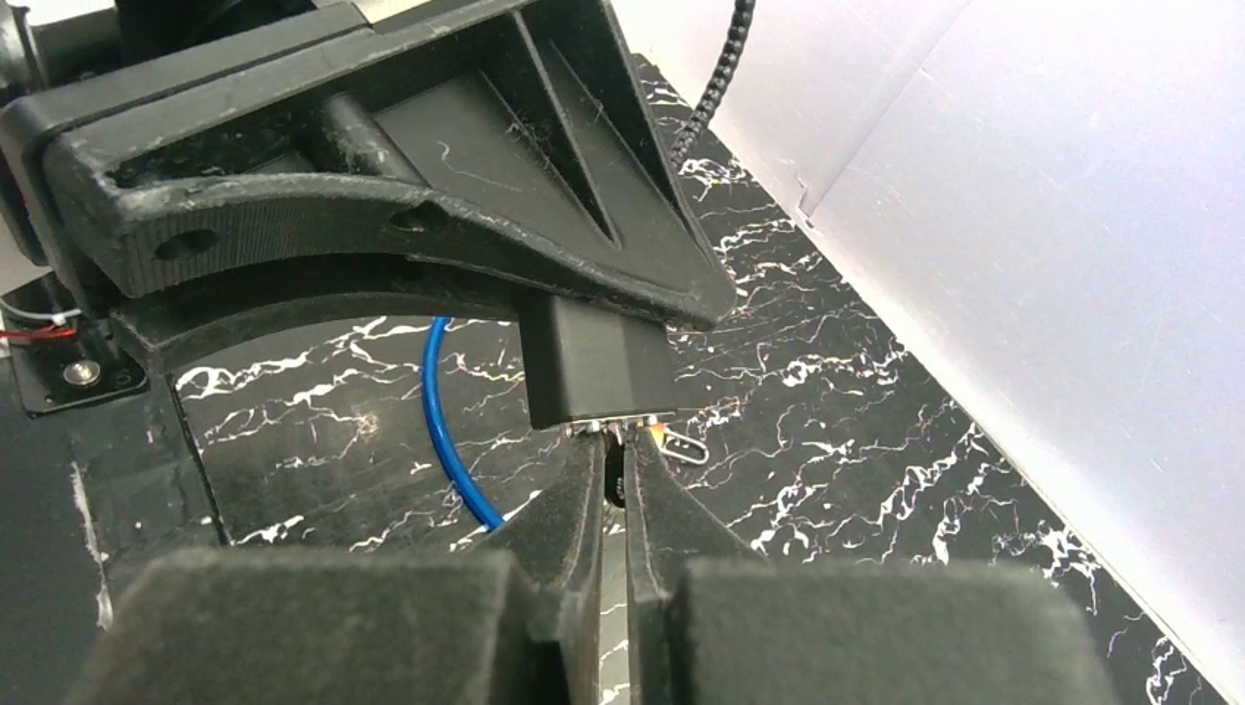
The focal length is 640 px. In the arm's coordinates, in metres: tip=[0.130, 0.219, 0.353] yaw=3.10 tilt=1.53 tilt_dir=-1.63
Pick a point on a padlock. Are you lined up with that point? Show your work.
Padlock: pixel (679, 442)
Where the gripper would land if lowered vertically: (615, 440)
Error right in the image ~ 0.167 m
Error up in the image ~ 0.214 m
Image right, in the arm's axes = (cos(yaw), sin(yaw)) = (cos(3.10), sin(3.10)) = (-0.999, 0.042)
Image up, in the arm's axes = (-sin(yaw), cos(yaw)) = (-0.042, -0.999)
Move = error right * image right + error up * image up = 0.167 * (-0.999, 0.042) + 0.214 * (-0.042, -0.999) = (-0.176, -0.207) m
Goal = tip + move = (0.130, 0.219) + (-0.176, -0.207) = (-0.046, 0.012) m
Length of the move = sqrt((-0.176)**2 + (-0.207)**2) = 0.272 m
Lined up (within 0.02 m)? 0.272 >= 0.02, so no
